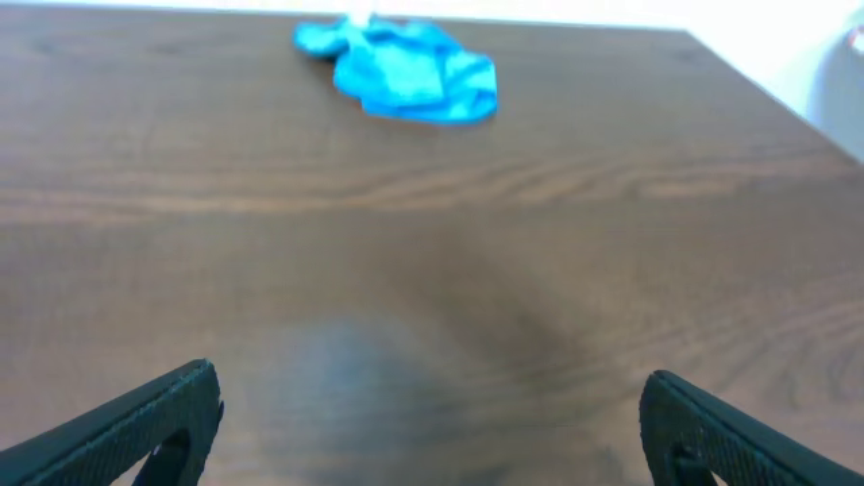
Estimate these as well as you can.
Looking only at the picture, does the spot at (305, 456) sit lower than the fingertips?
yes
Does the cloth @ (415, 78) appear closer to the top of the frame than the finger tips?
yes
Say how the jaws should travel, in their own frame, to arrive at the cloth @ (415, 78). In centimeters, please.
1.4 centimetres left, 4.1 centimetres up and 33.7 centimetres forward
